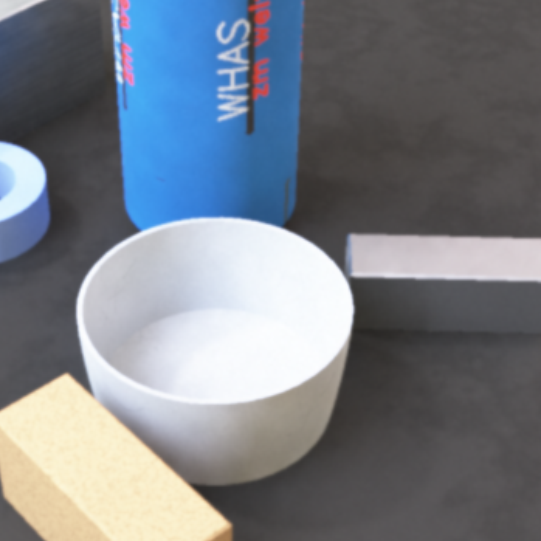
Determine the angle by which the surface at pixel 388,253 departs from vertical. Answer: 90°
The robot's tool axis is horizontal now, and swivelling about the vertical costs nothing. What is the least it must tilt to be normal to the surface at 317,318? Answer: 7°
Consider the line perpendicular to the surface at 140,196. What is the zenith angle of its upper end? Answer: 90°
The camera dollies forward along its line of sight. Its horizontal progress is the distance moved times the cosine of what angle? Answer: 41°
